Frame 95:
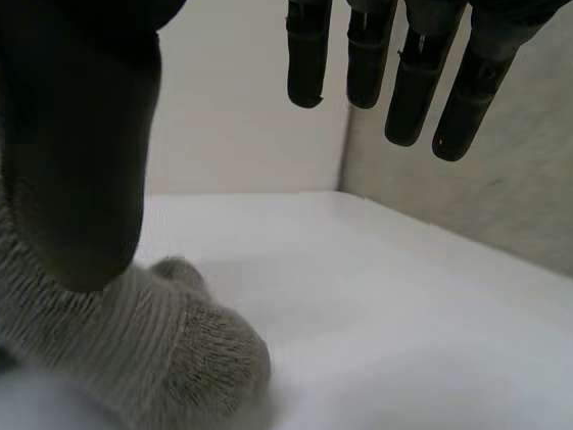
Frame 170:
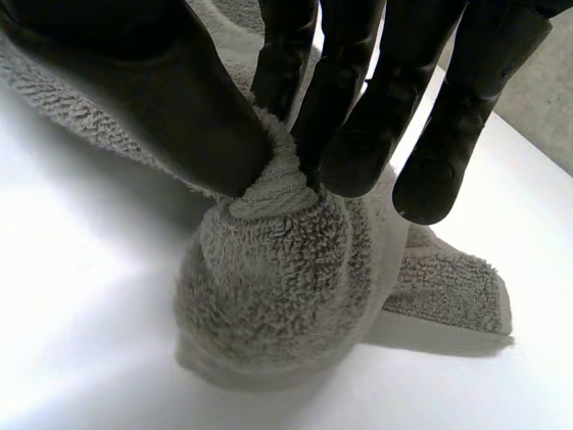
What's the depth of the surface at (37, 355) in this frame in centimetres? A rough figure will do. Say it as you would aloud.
fourteen centimetres
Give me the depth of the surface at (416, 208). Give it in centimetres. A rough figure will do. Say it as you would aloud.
eleven centimetres
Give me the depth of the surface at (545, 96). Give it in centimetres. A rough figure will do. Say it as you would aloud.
fifty-six centimetres
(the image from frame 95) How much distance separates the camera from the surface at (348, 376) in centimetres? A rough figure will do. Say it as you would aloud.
thirty centimetres
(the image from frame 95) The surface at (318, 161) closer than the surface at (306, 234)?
no
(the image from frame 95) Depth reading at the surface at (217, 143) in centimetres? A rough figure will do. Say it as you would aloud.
seventy-five centimetres
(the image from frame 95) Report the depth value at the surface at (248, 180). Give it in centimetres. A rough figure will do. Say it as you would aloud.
eighty centimetres
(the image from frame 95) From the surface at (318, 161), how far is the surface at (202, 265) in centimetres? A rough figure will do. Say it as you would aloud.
forty-eight centimetres
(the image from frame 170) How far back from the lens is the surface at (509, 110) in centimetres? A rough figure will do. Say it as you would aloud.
sixty centimetres
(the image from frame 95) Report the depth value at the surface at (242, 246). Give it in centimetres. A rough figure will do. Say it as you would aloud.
fifty-one centimetres
